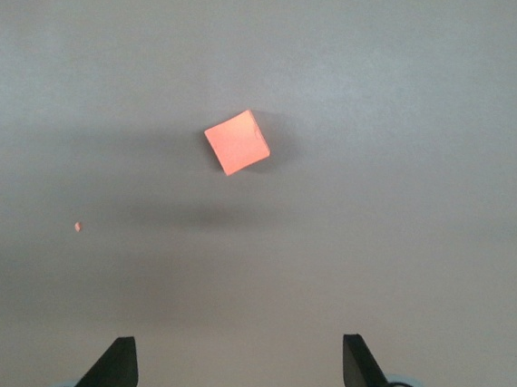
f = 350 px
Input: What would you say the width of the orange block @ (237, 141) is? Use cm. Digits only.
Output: 6.7
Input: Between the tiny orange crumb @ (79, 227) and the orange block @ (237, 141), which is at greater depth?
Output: tiny orange crumb
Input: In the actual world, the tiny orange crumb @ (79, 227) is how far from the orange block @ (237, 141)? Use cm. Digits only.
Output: 29.4
